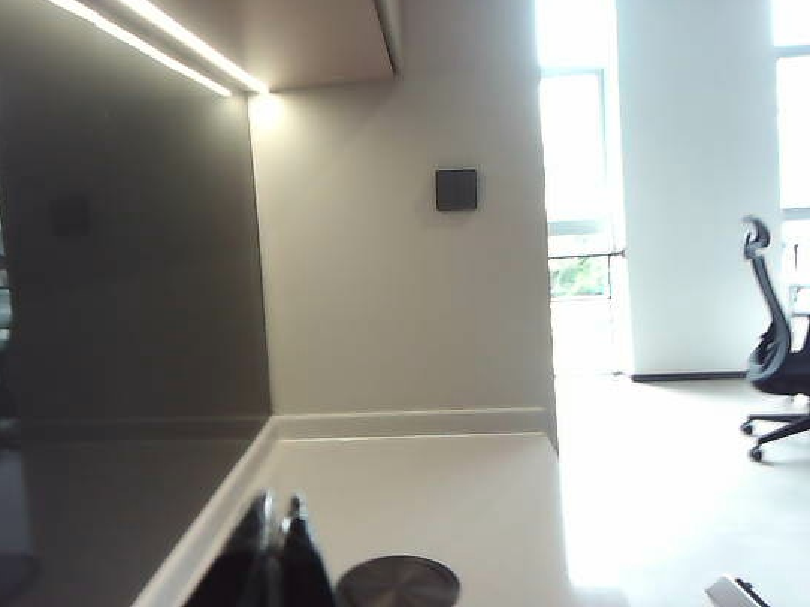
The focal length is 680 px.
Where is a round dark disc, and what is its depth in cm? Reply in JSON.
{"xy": [399, 580], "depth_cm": 93.1}
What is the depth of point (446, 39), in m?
1.409
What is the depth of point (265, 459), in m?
1.407
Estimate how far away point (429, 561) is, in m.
0.974
